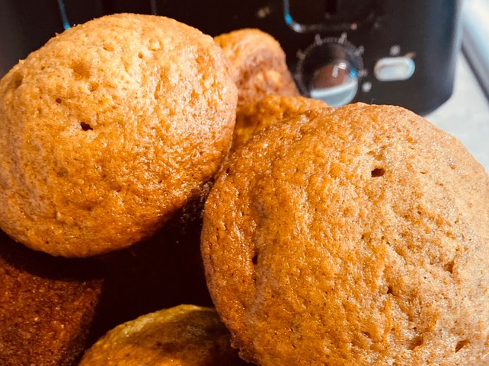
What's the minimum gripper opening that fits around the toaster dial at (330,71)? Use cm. About 2.9 cm
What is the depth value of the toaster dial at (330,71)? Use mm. About 434 mm
